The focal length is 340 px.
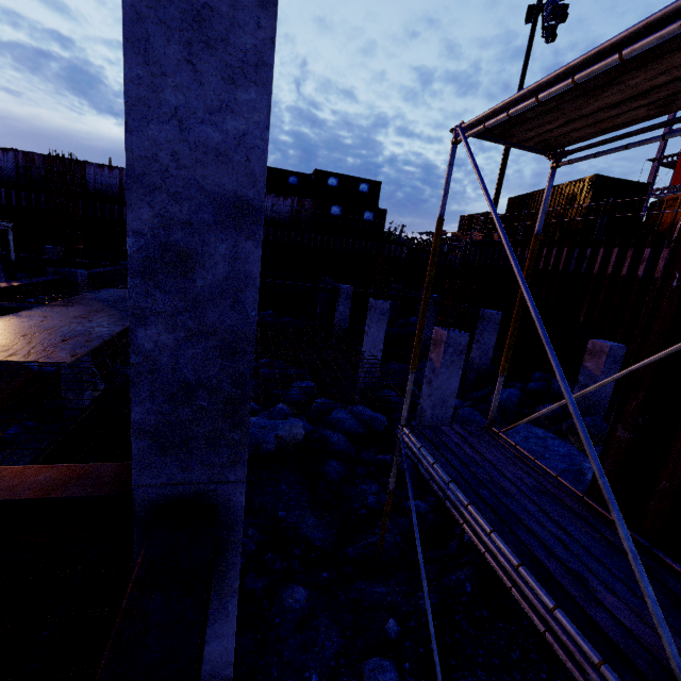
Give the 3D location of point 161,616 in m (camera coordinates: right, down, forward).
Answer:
(-0.74, 1.13, 1.40)

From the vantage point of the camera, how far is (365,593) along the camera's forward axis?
17.0ft

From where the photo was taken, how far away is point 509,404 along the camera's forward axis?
12.1 m

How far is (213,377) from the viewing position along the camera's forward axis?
1.83m

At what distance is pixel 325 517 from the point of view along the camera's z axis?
23.6ft

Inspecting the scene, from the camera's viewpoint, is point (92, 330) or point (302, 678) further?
point (92, 330)

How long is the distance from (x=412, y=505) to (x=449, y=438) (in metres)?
1.07

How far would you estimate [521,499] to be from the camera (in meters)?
3.71

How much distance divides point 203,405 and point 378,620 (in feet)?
14.9

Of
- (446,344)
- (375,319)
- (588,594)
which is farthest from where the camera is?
(375,319)

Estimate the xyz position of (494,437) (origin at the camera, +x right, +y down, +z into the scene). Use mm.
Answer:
(2297, 1454, 5086)

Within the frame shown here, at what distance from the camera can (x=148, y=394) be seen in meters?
1.78

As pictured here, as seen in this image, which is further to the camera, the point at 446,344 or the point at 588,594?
the point at 446,344

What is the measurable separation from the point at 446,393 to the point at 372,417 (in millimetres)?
3578

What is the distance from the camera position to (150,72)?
56.6 inches

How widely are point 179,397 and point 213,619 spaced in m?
1.60

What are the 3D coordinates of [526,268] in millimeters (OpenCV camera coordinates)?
(2616, -1012, 4797)

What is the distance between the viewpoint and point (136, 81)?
56.4 inches

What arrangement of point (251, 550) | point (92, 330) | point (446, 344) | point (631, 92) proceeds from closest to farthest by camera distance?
1. point (631, 92)
2. point (92, 330)
3. point (251, 550)
4. point (446, 344)

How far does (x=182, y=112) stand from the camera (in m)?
1.50

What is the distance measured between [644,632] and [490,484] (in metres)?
1.62

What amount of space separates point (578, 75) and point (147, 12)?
9.37 feet

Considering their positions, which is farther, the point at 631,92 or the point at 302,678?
the point at 302,678
